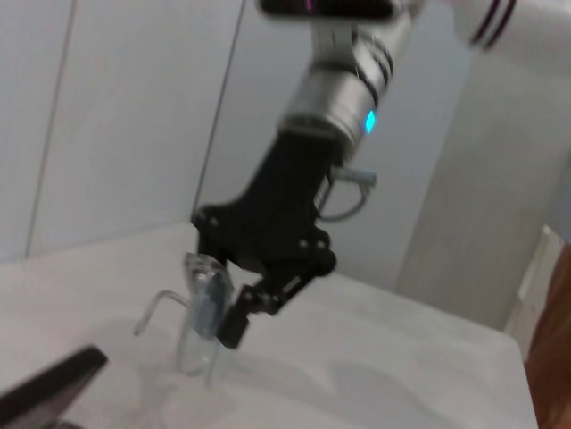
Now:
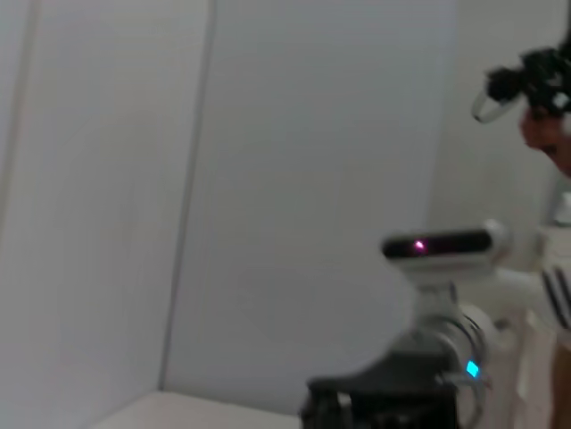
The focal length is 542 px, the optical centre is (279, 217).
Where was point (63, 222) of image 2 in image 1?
[117, 46]
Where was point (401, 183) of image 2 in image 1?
[437, 60]
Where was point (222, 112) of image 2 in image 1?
out of view
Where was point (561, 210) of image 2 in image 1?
out of view
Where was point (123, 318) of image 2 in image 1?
[161, 148]
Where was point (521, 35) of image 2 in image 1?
out of view
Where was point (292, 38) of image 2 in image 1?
out of view
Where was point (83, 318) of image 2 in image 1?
[127, 139]
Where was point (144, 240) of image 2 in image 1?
[186, 80]
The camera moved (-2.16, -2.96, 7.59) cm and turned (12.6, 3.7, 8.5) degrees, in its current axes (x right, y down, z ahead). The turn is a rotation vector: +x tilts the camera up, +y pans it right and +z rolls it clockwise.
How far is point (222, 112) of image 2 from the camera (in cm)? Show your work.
In image 1: out of view, so can't triangulate
Depth: about 87.1 cm
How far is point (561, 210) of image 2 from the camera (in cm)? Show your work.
In image 1: out of view, so can't triangulate
Depth: about 179.4 cm
